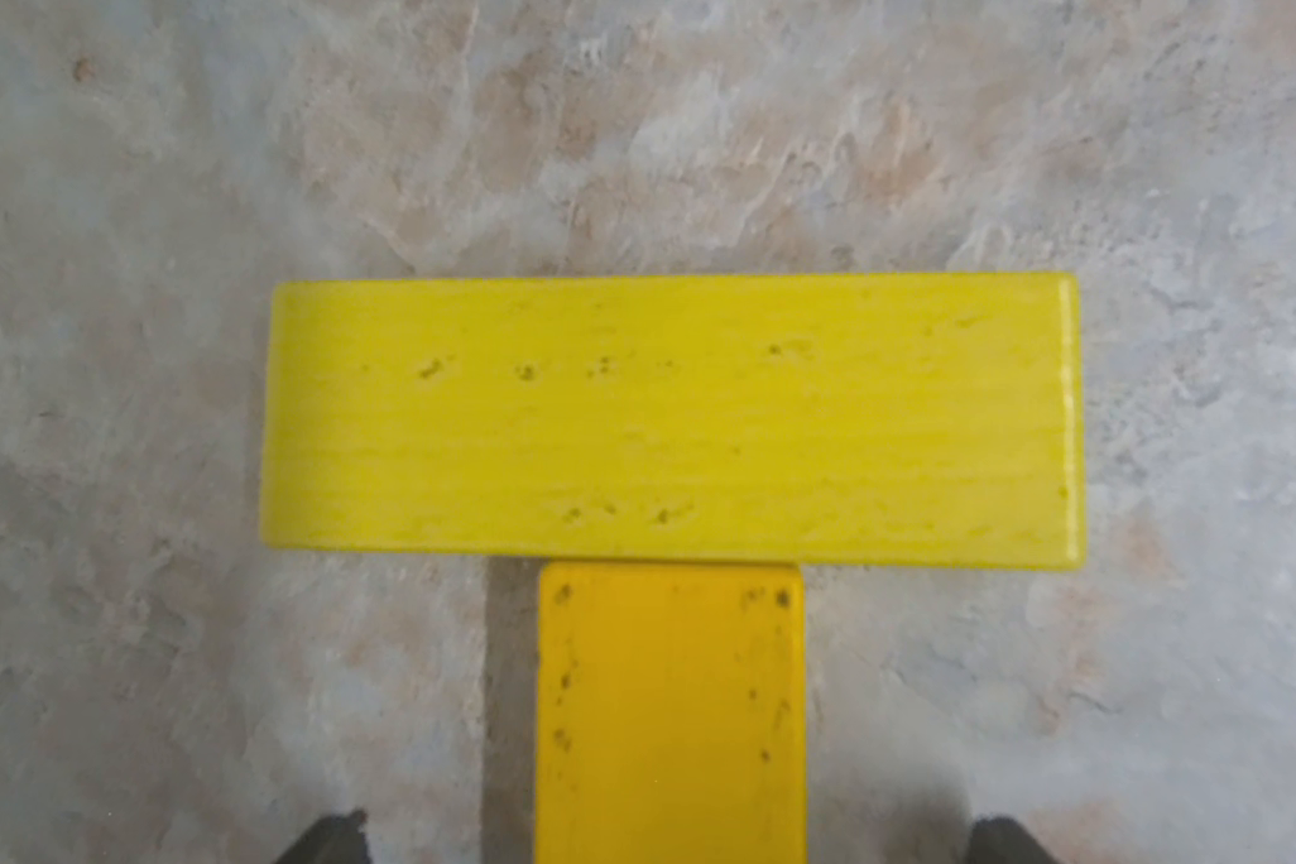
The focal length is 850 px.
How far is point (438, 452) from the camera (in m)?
0.09
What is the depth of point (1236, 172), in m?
0.10
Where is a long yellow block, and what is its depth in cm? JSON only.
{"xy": [793, 420], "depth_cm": 8.6}
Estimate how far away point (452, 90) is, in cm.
10.6
